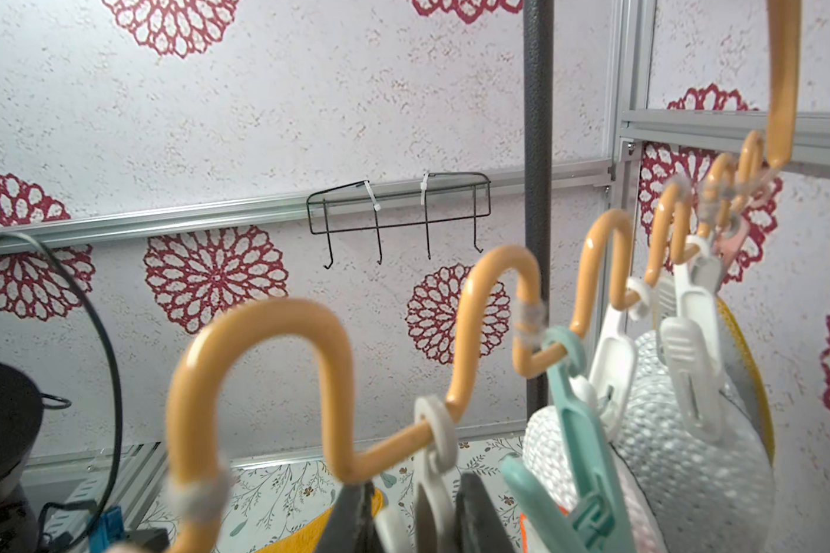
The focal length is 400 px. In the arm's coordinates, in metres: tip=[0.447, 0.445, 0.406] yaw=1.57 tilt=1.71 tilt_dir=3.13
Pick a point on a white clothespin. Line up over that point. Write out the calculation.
White clothespin: at (427, 503)
Going straight down, the gripper lands at: (415, 498)
Offset right in the picture ≈ 0.003 m
Offset up in the picture ≈ -0.011 m
Picture right, in the arm's axes = (cos(yaw), sin(yaw)) = (cos(1.57), sin(1.57)) = (0.001, 1.000)
Picture up, in the arm's axes = (-sin(yaw), cos(yaw)) = (-1.000, 0.001)
Move = offset right × picture right + offset up × picture up = 0.003 × (0.001, 1.000) + (-0.011) × (-1.000, 0.001) = (0.011, 0.003) m
New position = tip + move = (0.447, 0.445) + (0.011, 0.003) = (0.458, 0.448) m
Length of the move = √(0.011² + 0.003²) = 0.011 m
Lined up before moving (within 0.02 m)? 0.011 < 0.02, so yes
